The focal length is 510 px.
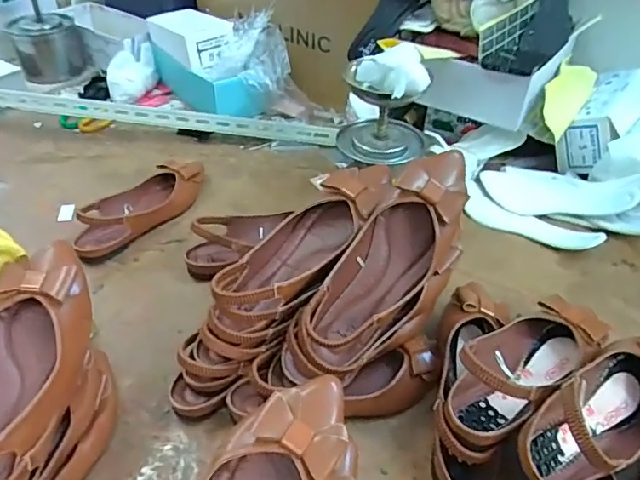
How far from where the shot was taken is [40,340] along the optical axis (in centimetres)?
49.8

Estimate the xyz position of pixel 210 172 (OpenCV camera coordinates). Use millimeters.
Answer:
(-200, -124, 934)

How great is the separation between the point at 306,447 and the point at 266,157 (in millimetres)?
676

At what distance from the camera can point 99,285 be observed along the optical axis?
2.345 feet

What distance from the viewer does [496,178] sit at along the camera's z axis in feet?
3.076

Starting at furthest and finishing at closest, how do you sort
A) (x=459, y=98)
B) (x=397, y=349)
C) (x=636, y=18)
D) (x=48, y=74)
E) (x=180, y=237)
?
(x=48, y=74)
(x=636, y=18)
(x=459, y=98)
(x=180, y=237)
(x=397, y=349)

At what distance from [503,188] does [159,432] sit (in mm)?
714

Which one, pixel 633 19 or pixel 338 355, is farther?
pixel 633 19

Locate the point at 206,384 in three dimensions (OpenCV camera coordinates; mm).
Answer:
(-123, 156, 553)

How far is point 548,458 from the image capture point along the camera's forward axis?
46.5cm

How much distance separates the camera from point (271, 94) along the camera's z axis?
3.438ft

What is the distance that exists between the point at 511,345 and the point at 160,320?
43.6 centimetres

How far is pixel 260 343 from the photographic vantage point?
540 millimetres

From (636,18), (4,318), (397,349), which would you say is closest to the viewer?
(4,318)

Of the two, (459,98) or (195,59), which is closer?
(459,98)

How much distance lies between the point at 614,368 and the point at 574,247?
0.291 meters

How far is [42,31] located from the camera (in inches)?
43.57

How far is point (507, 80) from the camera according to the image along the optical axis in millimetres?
832

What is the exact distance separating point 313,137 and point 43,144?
0.524 meters

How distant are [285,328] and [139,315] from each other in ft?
0.831

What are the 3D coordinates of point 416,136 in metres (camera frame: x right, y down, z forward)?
(0.153, -0.164, 0.817)

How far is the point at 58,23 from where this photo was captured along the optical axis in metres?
1.135

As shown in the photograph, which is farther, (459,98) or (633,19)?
(633,19)
